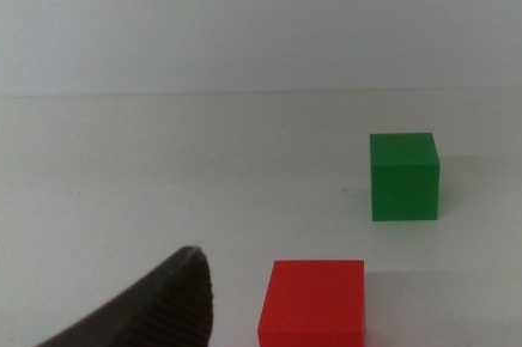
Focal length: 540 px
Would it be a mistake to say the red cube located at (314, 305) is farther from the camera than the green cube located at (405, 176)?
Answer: yes
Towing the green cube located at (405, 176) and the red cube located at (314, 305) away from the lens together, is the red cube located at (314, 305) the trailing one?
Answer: yes
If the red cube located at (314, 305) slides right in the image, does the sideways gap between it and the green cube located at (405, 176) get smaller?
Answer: yes
